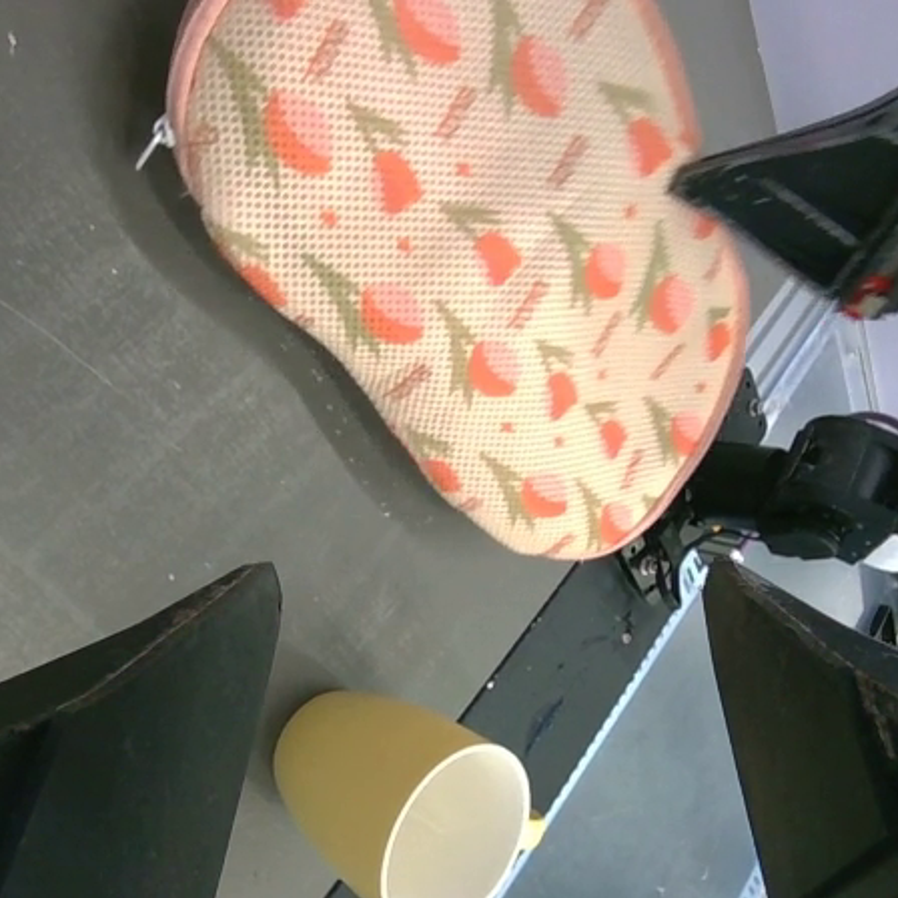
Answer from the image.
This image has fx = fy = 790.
- Is the yellow mug over 0.1 meters across? Answer in JSON.
- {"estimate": false}
- To reach the yellow mug in this image, which way should the bag at [429, 179] go vertically? Answer in JSON.
- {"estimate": "down"}
